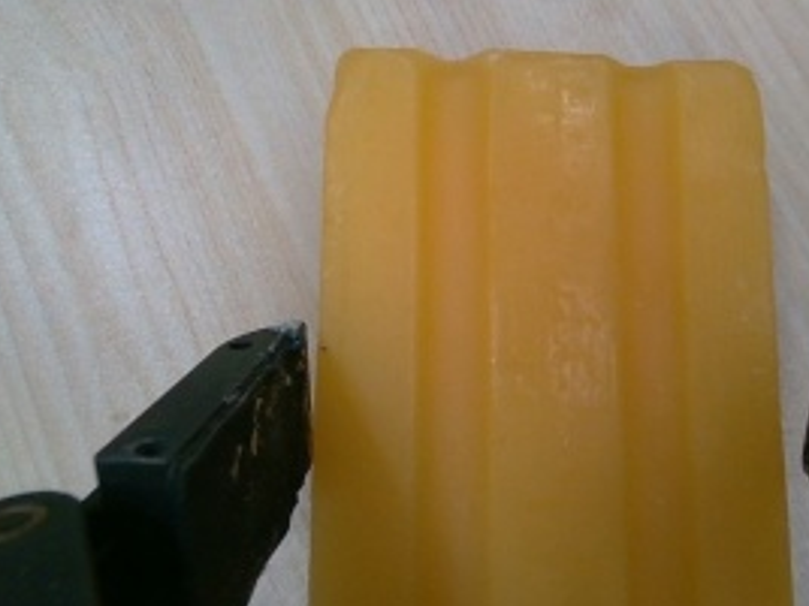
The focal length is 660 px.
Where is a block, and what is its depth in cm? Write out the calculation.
Pixel: (550, 345)
Edge pixels: (318, 360), (777, 360)
Size in the image = 777 − 318 = 459 px
Physical size ≈ 6.9 cm
Depth = focal length × physical size ÷ size in the image = 660 × 6.9 ÷ 459 = 9.9 cm
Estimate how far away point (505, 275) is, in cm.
10.2
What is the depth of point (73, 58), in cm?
13.1
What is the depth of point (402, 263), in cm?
10.2
